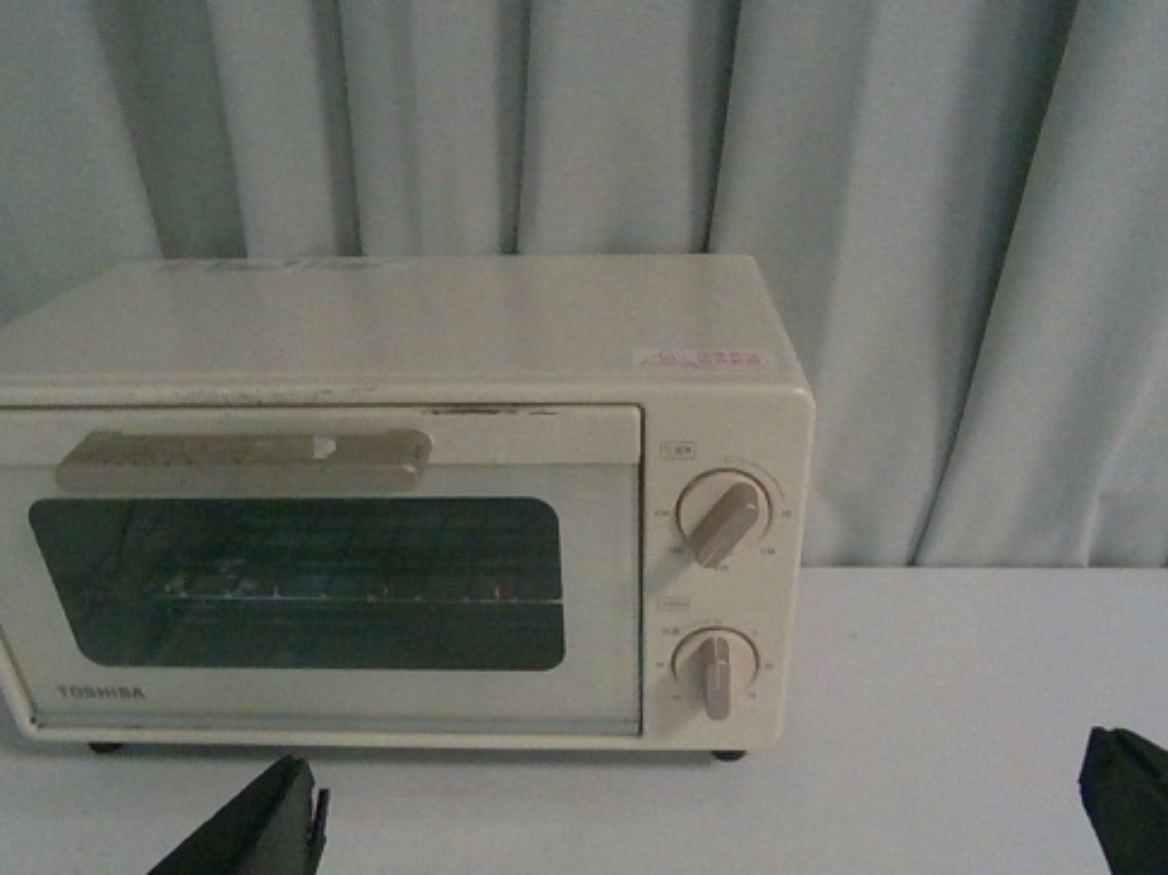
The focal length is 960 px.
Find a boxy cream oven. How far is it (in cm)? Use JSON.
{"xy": [531, 540], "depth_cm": 39.2}
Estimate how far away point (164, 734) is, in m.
0.45
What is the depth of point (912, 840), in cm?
43.8
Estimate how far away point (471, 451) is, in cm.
36.7
